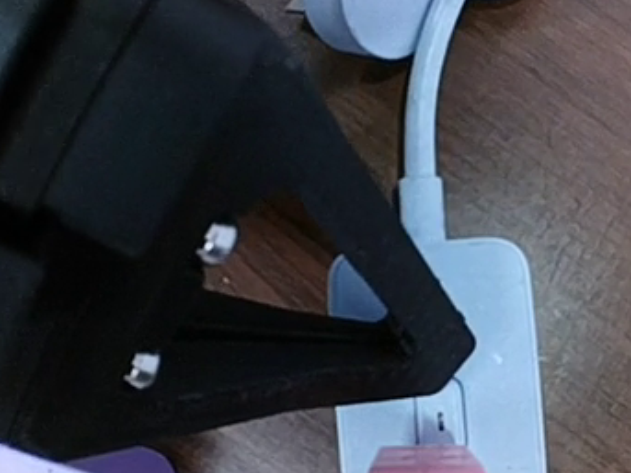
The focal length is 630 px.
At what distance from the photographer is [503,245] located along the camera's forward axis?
128mm

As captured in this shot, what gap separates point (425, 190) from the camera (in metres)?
0.143

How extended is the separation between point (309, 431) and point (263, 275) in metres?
0.042

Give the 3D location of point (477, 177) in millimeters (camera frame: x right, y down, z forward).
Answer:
(42, -16, 158)

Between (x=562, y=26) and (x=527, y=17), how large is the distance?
0.010 meters

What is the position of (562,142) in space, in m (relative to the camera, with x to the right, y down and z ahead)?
(0.065, -0.026, 0.157)

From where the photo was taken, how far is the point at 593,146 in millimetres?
155

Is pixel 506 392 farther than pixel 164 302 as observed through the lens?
Yes

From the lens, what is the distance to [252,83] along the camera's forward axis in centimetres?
6.3

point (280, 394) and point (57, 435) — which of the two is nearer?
point (57, 435)

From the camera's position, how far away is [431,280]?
3.95 inches

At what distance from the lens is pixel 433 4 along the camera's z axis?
144 mm

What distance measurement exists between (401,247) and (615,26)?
11.6 cm

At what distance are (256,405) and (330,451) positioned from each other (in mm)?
66

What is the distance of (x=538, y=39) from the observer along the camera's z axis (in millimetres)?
161

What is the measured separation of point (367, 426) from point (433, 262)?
0.038m

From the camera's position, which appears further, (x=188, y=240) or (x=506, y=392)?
(x=506, y=392)

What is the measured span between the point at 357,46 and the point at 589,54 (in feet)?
0.227

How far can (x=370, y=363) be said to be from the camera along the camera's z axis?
109 millimetres

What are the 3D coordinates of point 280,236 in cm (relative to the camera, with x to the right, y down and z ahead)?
(-0.9, 0.0, 16.3)

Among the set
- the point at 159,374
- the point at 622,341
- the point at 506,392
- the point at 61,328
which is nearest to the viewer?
the point at 61,328

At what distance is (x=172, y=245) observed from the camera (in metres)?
0.072

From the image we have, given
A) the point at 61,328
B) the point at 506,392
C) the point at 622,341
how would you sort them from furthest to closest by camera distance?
the point at 622,341 > the point at 506,392 > the point at 61,328
